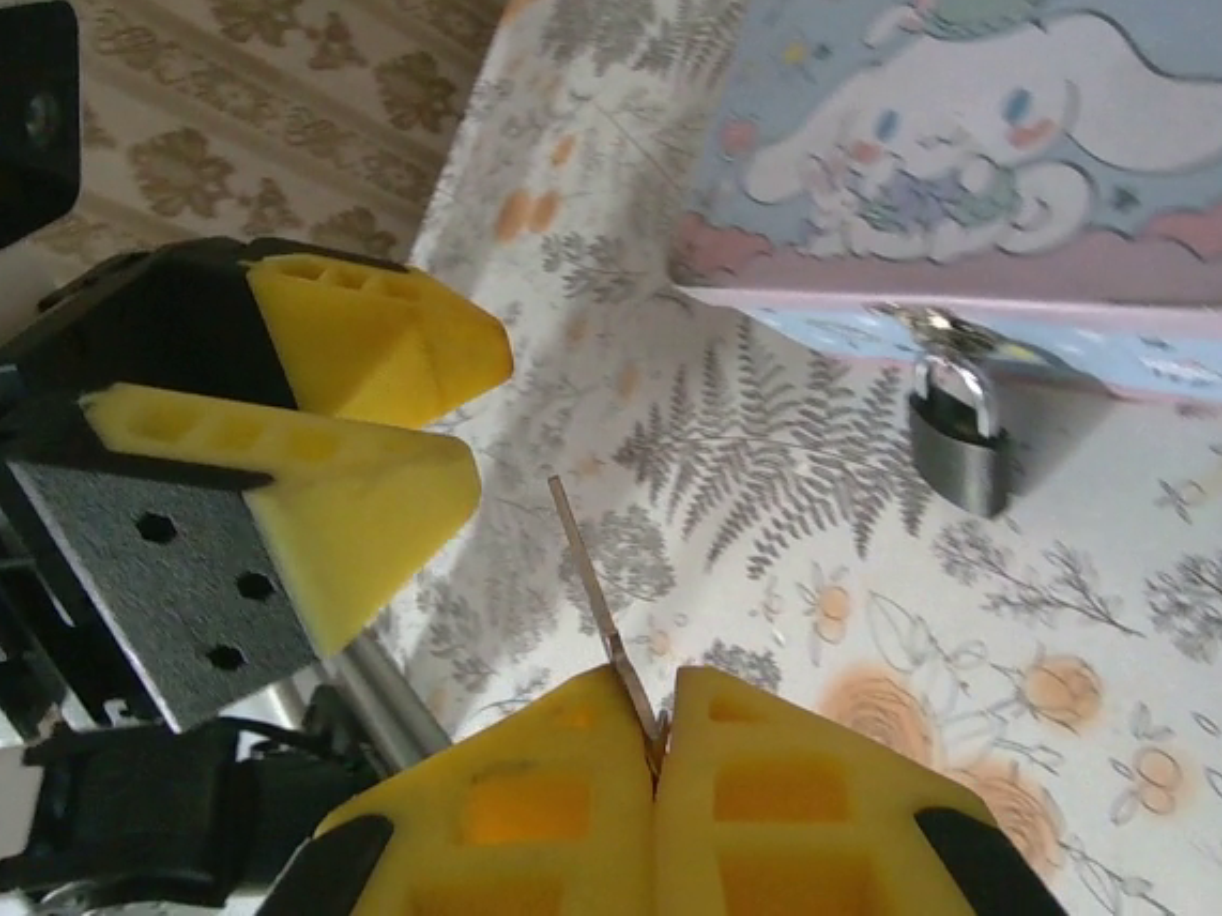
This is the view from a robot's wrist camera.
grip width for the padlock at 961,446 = 2.5 cm
